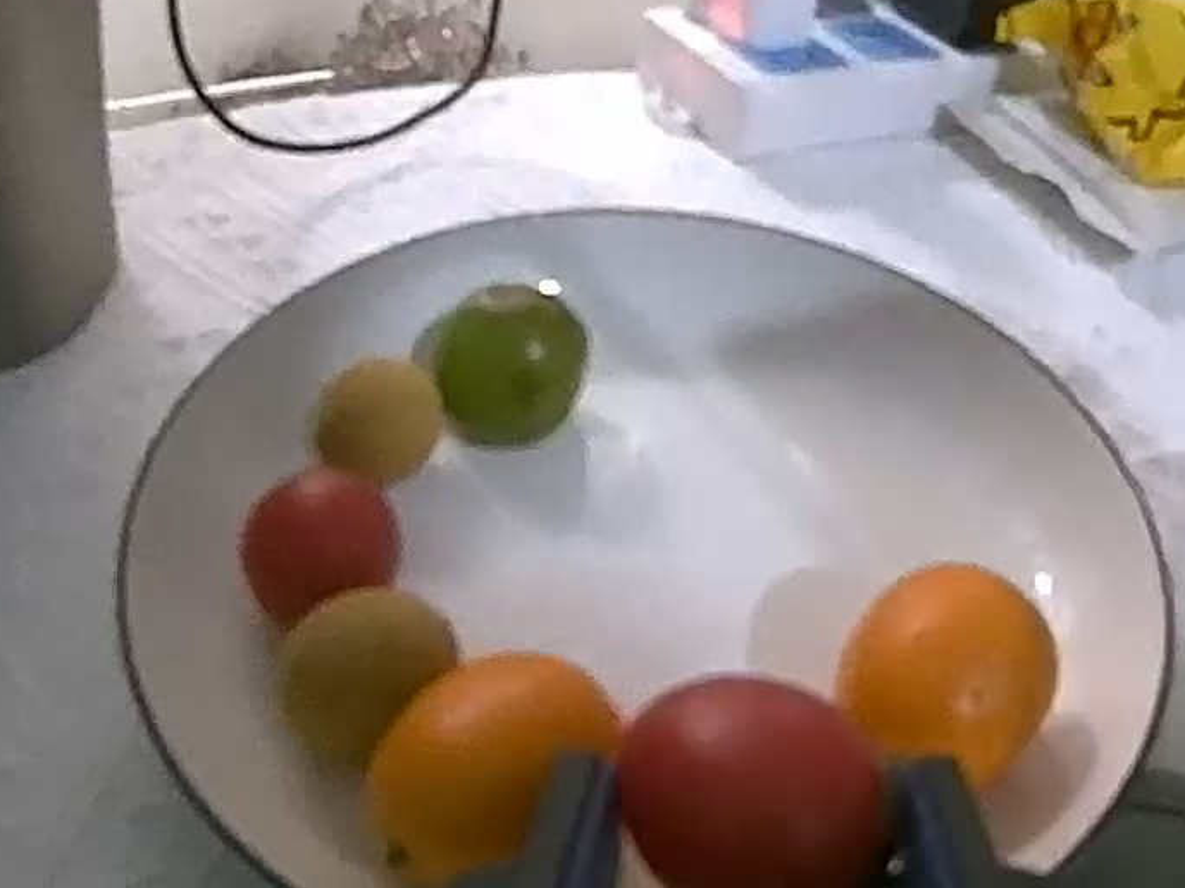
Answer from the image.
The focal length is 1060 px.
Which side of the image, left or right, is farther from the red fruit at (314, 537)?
right

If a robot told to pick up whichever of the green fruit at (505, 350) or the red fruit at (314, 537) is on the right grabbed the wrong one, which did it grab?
the red fruit

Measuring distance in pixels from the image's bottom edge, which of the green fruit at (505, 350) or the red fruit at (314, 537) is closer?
the red fruit

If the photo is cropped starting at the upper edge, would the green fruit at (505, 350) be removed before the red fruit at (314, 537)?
yes

